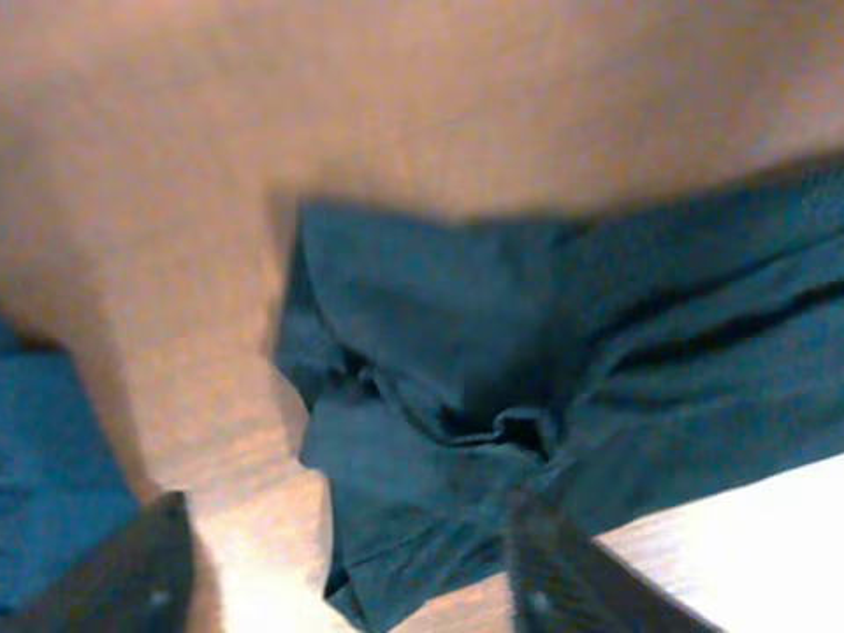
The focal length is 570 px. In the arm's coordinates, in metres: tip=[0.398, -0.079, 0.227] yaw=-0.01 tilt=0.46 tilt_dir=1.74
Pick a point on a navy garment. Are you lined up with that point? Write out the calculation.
Navy garment: at (611, 363)
Going straight down, the gripper lands at: (386, 382)
Gap right in the picture ≈ 0.119 m
Gap up in the picture ≈ 0.010 m
Picture right, in the arm's axes = (cos(yaw), sin(yaw)) = (cos(-0.01), sin(-0.01)) = (1.000, -0.010)
Picture up, in the arm's axes = (-sin(yaw), cos(yaw)) = (0.010, 1.000)
Move = gap right · picture right + gap up · picture up = 0.119 · (1.000, -0.010) + 0.010 · (0.010, 1.000) = (0.119, 0.009) m
Goal = tip + move = (0.398, -0.079) + (0.119, 0.009) = (0.517, -0.070) m
Length of the move = √(0.119² + 0.009²) = 0.119 m
Lined up (within 0.02 m)? 0.119 ≥ 0.02, so no
